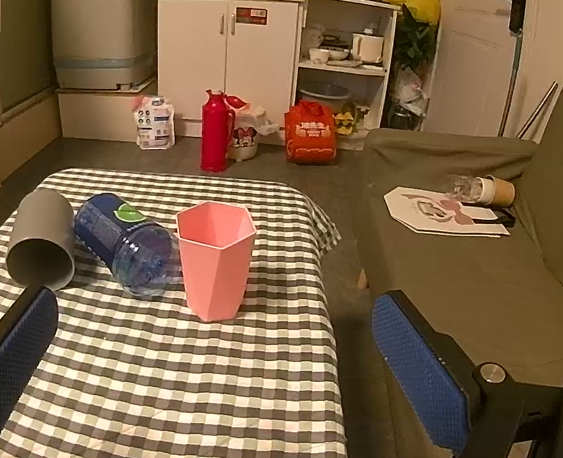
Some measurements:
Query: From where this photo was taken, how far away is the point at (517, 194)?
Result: 96.3 cm
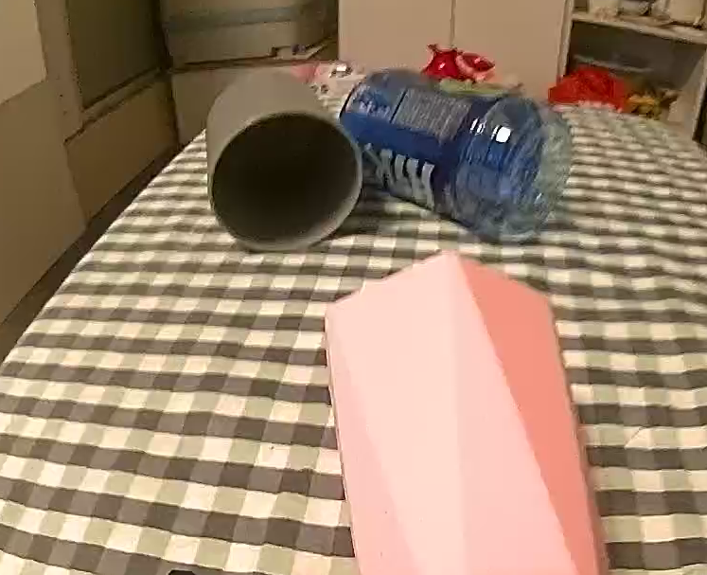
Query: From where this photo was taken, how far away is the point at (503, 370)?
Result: 11.8 cm
